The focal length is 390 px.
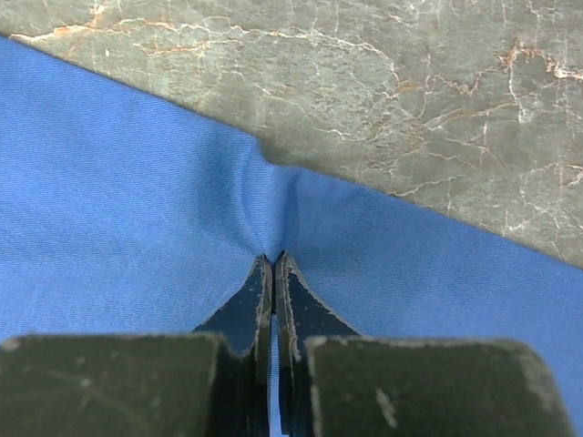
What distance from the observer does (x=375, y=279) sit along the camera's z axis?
0.155 meters

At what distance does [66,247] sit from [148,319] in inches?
1.65

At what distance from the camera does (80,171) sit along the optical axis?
143 millimetres

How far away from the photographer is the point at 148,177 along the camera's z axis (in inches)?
5.66

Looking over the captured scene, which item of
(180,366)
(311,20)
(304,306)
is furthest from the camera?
(311,20)

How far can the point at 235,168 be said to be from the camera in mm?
144

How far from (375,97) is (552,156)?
0.070 m

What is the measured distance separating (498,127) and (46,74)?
0.165 meters

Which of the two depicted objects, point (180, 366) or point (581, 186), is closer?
point (180, 366)

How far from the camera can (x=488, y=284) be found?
157 millimetres

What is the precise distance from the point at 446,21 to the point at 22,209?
0.557 ft

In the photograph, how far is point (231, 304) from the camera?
0.311ft

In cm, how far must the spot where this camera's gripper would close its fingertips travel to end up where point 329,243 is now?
2.2

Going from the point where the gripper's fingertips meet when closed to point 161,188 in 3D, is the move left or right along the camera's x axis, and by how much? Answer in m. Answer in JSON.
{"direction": "left", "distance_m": 0.042}

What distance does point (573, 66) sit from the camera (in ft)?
0.472

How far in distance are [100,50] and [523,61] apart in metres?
0.151

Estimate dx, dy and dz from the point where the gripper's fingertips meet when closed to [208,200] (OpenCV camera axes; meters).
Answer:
(-0.025, -0.024, -0.003)

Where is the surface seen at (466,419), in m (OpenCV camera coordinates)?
(0.013, 0.015, 0.030)

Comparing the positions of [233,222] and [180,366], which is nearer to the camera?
[180,366]

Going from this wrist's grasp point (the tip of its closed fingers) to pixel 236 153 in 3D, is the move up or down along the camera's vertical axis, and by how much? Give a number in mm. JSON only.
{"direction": "up", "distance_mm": 41}

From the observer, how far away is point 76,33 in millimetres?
136

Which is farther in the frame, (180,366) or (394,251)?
(394,251)

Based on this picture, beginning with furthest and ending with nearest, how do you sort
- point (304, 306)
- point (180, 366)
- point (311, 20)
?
point (311, 20)
point (304, 306)
point (180, 366)

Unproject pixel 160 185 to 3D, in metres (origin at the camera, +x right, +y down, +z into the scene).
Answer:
(-0.048, -0.012, 0.144)

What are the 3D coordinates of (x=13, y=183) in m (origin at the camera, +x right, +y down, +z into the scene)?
(-0.104, -0.013, 0.143)

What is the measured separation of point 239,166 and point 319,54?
0.161 ft

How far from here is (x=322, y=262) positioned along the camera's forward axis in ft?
0.500
